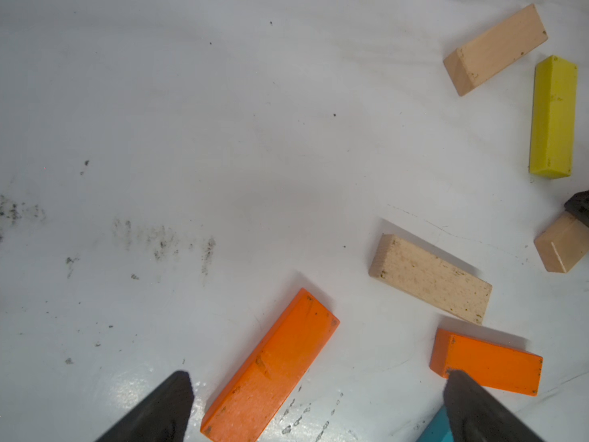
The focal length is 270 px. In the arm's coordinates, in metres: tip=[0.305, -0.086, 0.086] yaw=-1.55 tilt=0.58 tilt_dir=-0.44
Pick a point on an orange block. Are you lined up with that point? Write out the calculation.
Orange block: pixel (241, 412)
Spot straight below the gripper: (290, 333)
Error right in the image: about -0.026 m
Error up in the image: about -0.037 m
Image right, in the arm's axes = (cos(yaw), sin(yaw)) = (cos(-1.55), sin(-1.55)) = (0.021, -1.000)
Image up, in the arm's axes = (-sin(yaw), cos(yaw)) = (1.000, 0.021)
Move = error right * image right + error up * image up = -0.026 * (0.021, -1.000) + (-0.037) * (1.000, 0.021) = (-0.038, 0.025) m
Target = tip + move = (0.305, -0.086) + (-0.038, 0.025) = (0.267, -0.061) m
Length of the move = sqrt((-0.038)^2 + 0.025^2) = 0.045 m
Lined up (within 0.02 m)? 0.045 >= 0.02, so no
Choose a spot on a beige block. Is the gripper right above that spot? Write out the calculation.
Beige block: pixel (405, 266)
Spot straight below the gripper: (290, 333)
Error right in the image: about 0.076 m
Error up in the image: about 0.033 m
Image right, in the arm's axes = (cos(yaw), sin(yaw)) = (cos(-1.55), sin(-1.55)) = (0.021, -1.000)
Image up, in the arm's axes = (-sin(yaw), cos(yaw)) = (1.000, 0.021)
Move = error right * image right + error up * image up = 0.076 * (0.021, -1.000) + 0.033 * (1.000, 0.021) = (0.035, -0.075) m
Target = tip + move = (0.305, -0.086) + (0.035, -0.075) = (0.340, -0.161) m
Length of the move = sqrt(0.035^2 + (-0.075)^2) = 0.083 m
Lined up (within 0.02 m)? 0.083 >= 0.02, so no
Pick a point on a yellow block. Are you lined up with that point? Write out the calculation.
Yellow block: pixel (552, 104)
Spot straight below the gripper: (290, 333)
Error right in the image: about 0.210 m
Error up in the image: about 0.151 m
Image right, in the arm's axes = (cos(yaw), sin(yaw)) = (cos(-1.55), sin(-1.55)) = (0.021, -1.000)
Image up, in the arm's axes = (-sin(yaw), cos(yaw)) = (1.000, 0.021)
Move = error right * image right + error up * image up = 0.210 * (0.021, -1.000) + 0.151 * (1.000, 0.021) = (0.155, -0.207) m
Target = tip + move = (0.305, -0.086) + (0.155, -0.207) = (0.460, -0.293) m
Length of the move = sqrt(0.155^2 + (-0.207)^2) = 0.259 m
Lined up (within 0.02 m)? 0.259 >= 0.02, so no
